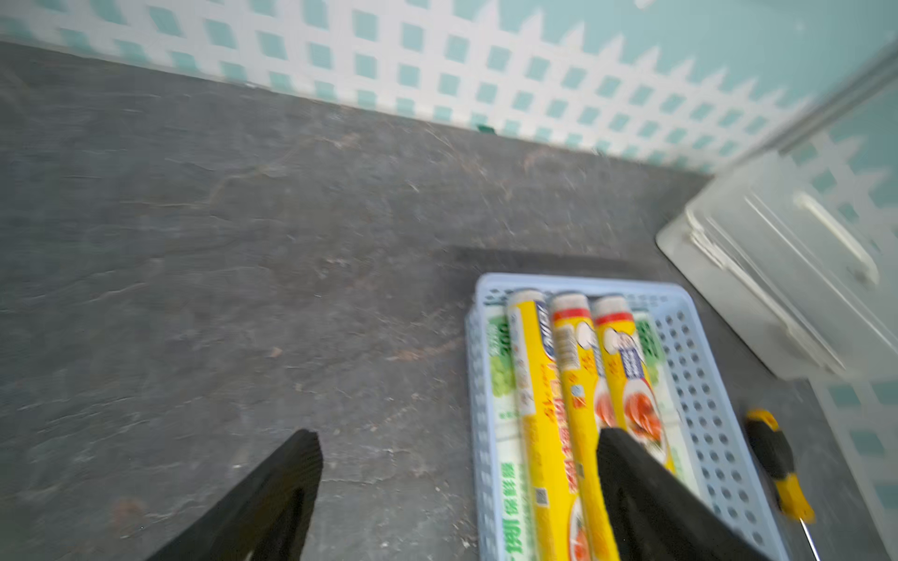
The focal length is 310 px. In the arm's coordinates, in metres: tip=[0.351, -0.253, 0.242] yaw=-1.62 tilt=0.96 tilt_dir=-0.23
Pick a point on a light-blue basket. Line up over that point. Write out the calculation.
Light-blue basket: at (731, 489)
Spot straight below the gripper: (391, 445)
Offset right in the image ≈ 0.322 m
Offset up in the image ≈ -0.036 m
Image right, in the arm's axes = (cos(yaw), sin(yaw)) = (cos(-1.62), sin(-1.62)) = (-0.049, -0.999)
Image up, in the arm's axes = (-sin(yaw), cos(yaw)) = (0.999, -0.049)
Move = offset right × image right + offset up × image up = 0.322 × (-0.049, -0.999) + (-0.036) × (0.999, -0.049) = (-0.052, -0.320) m
New position = tip + move = (0.351, -0.253) + (-0.052, -0.320) = (0.299, -0.573) m
Distance to move = √((-0.052)² + (-0.320)²) = 0.324 m
Lined up to begin with (within 0.02 m)? 0.324 ≥ 0.02, so no
